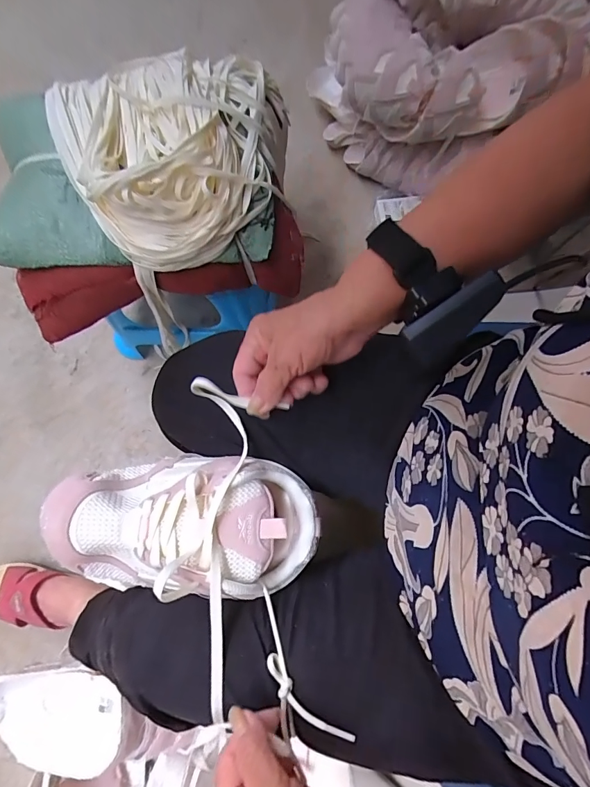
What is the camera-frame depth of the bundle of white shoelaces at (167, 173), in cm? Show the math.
Edge pixels: (48, 125), (289, 125)
Physical span parallel to the image plane ≈ 28.9 cm
Apparent span = 289 - 48 = 241 px
Focal length ≈ 410 px
Distance from the camera = focal length * physical span / apparent span = 410 * 28.9 / 241 = 49.2 cm
